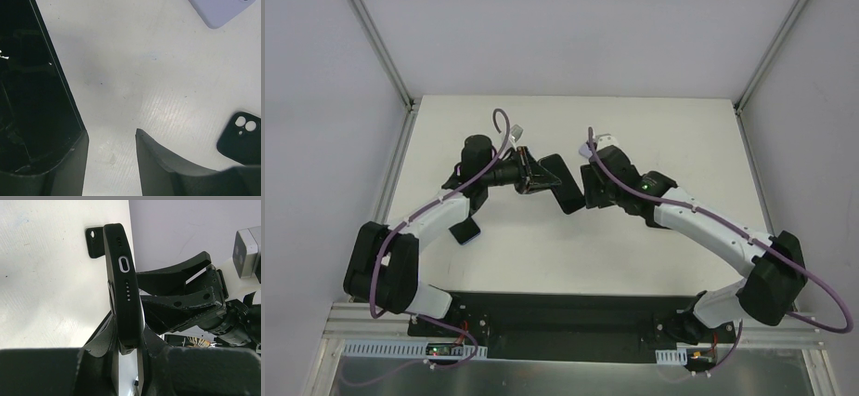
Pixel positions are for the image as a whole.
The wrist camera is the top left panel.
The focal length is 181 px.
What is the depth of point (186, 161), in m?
0.083
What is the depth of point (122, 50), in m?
0.292
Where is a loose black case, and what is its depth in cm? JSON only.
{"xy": [244, 137], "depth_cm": 28.2}
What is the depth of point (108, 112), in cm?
30.6
